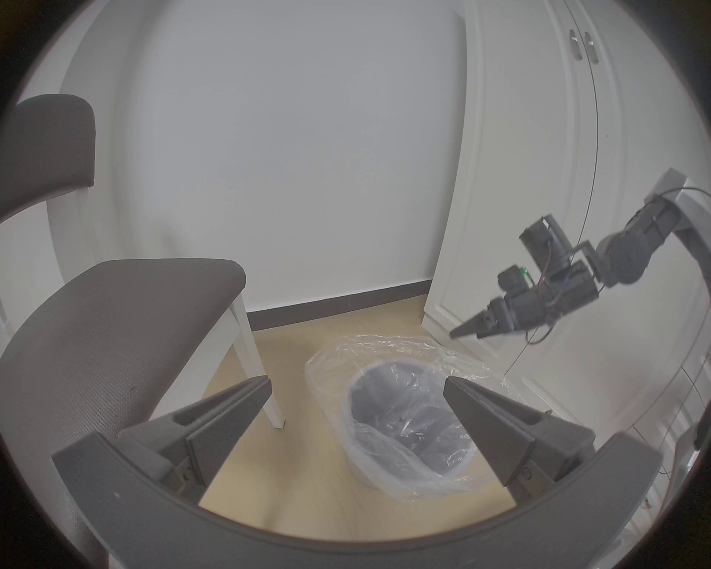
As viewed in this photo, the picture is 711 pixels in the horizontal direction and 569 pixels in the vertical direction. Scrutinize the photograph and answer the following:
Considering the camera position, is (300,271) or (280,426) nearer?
(280,426)

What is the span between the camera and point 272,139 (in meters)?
0.440

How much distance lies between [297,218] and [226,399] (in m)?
0.603

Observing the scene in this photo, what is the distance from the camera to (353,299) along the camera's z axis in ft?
2.779

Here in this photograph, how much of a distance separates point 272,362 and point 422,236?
2.672ft

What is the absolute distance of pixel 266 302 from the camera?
0.671 m

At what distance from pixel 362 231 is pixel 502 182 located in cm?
49.5

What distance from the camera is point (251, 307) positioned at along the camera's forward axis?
0.654 meters

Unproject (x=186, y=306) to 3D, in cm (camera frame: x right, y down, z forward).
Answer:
(-14.5, 1.9, 12.9)

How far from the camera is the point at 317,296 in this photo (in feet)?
2.501

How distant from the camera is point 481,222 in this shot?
1.596 feet

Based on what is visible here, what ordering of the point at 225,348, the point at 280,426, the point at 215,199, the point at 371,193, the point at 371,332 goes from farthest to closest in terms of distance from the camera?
the point at 371,332 → the point at 371,193 → the point at 215,199 → the point at 280,426 → the point at 225,348

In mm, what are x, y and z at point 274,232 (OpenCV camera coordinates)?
(-262, -168, 574)

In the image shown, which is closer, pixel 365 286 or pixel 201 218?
pixel 201 218

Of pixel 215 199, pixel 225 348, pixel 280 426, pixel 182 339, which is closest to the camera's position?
pixel 182 339

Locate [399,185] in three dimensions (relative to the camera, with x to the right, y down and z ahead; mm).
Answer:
(168, -387, 685)

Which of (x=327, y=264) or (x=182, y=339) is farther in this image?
(x=327, y=264)

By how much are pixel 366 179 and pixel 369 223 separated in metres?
0.165

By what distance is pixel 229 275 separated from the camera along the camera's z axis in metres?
0.192

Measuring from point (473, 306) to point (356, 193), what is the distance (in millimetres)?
551

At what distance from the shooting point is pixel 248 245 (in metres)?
0.555

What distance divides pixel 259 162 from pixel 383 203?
0.453m

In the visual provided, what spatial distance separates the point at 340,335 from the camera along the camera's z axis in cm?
73.7
